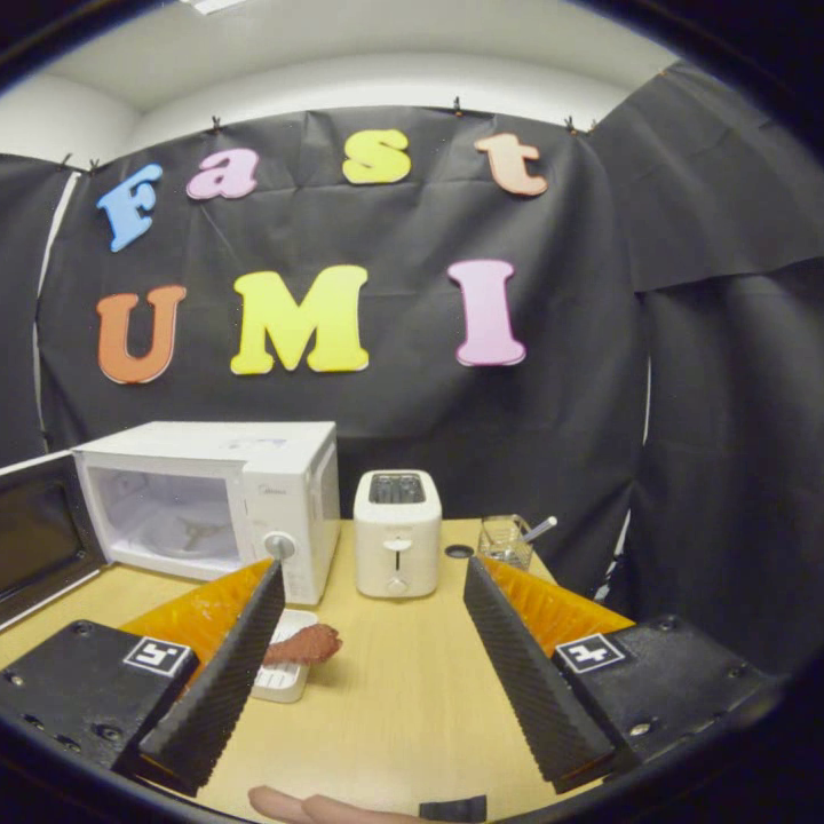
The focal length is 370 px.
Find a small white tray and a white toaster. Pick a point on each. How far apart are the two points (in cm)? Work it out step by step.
Small white tray: at (284, 675), depth ≈ 27.8 cm
White toaster: at (396, 531), depth ≈ 47.4 cm
Gap across the image ≈ 17.2 cm
Depth gap = 47.4 - 27.8 = 19.6 cm
Distance = √(gap across the image² + depth gap²) = √(17.2² + 19.6²) = 26.1 cm
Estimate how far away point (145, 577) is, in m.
0.52
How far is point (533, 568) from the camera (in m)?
0.53
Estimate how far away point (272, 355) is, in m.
0.89
